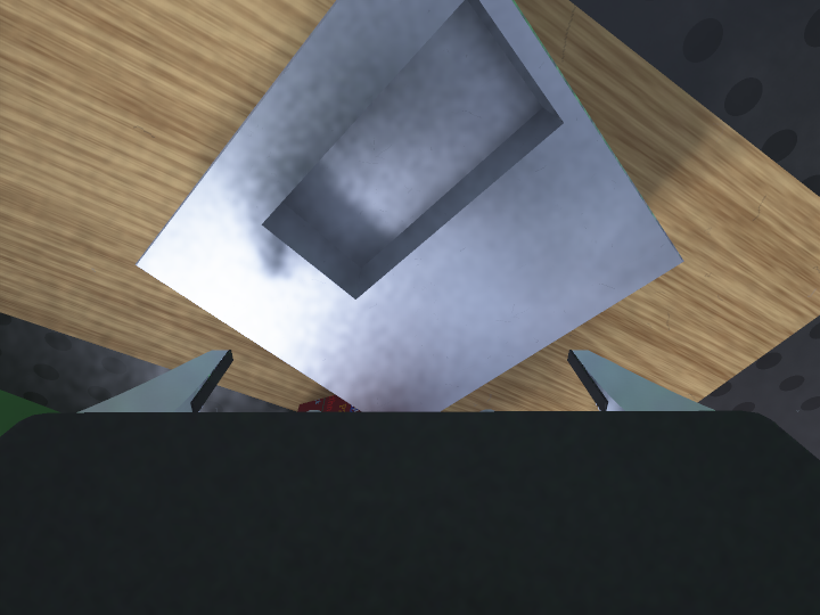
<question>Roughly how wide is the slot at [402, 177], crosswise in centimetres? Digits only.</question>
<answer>3.9</answer>
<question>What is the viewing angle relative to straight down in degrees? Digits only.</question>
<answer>36</answer>
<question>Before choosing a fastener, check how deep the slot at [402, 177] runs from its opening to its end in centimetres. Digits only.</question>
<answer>2.2</answer>
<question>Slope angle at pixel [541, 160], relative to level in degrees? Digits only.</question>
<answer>0</answer>
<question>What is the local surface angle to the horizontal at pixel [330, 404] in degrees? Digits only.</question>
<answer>90</answer>
